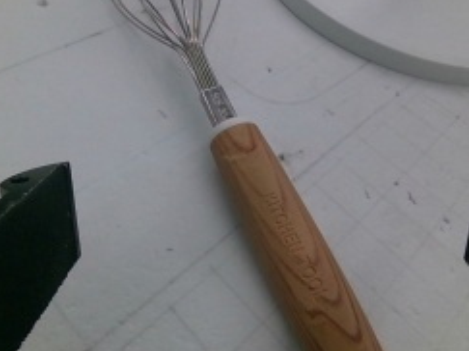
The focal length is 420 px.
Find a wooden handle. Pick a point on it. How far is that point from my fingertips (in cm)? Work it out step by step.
Where the fingertips would meet: at (265, 185), depth ~ 11.4 cm
Wooden handle: at (309, 288), depth ~ 13.3 cm
Forward = object depth - fingertip depth = 13.3 - 11.4 = 1.9 cm
Right of the fingertips ~ 1.6 cm
Down from the fingertips ~ 3.4 cm
Total distance = sqrt(forward**2 + right**2 + down**2) = sqrt(1.9**2 + 1.6**2 + 3.4**2) = 4.2 cm
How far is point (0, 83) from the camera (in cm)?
18.7
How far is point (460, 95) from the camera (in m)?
0.24
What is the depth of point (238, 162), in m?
0.16
